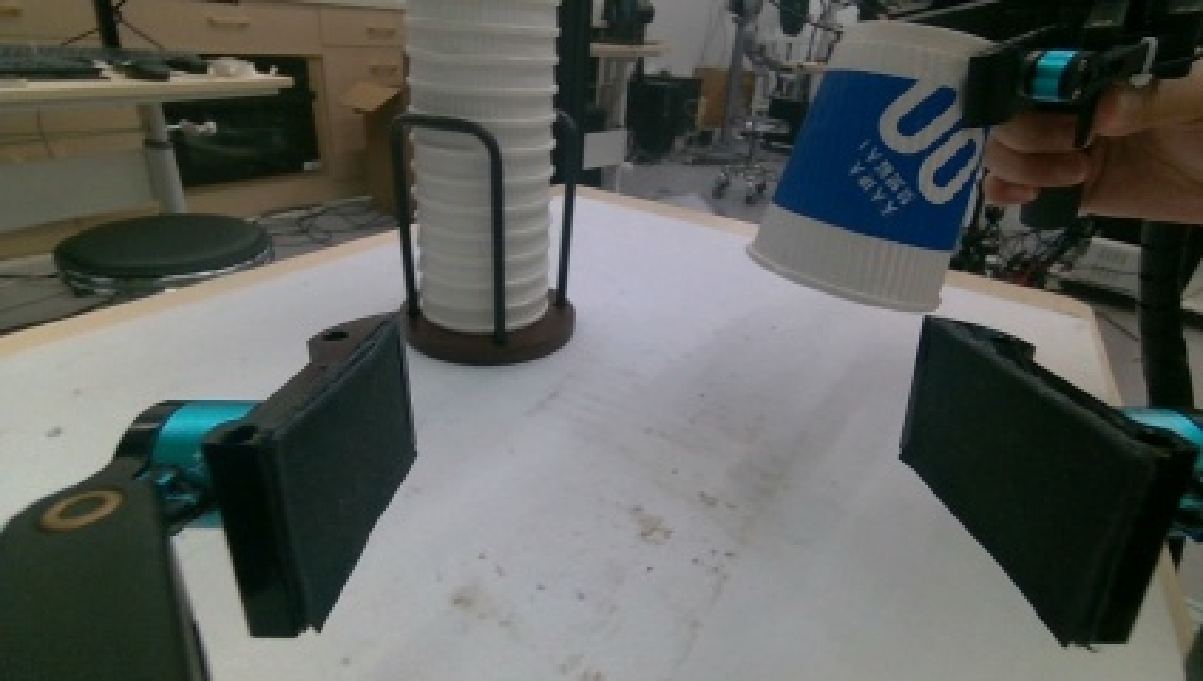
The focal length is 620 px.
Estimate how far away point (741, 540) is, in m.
0.239
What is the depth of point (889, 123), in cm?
20.9
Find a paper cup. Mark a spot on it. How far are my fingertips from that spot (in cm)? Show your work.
Where the fingertips would meet: pixel (654, 380), depth ≈ 11.4 cm
Paper cup: pixel (869, 205), depth ≈ 21.6 cm
Ahead = object depth − fingertip depth = 21.6 − 11.4 = 10.2 cm
Right of the fingertips ≈ 8.5 cm
Down from the fingertips ≈ -5.5 cm
Total distance = √(ahead² + right² + down²) = √(10.2² + 8.5² + (-5.5)²) = 14.4 cm
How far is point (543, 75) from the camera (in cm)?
31.1
